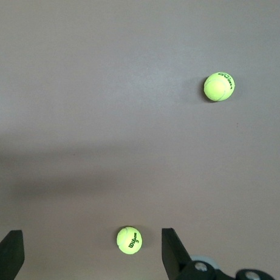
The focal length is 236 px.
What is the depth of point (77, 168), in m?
0.652
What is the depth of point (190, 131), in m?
0.614
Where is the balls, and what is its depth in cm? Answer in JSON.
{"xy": [129, 240], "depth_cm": 61.7}
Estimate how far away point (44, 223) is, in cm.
68.6
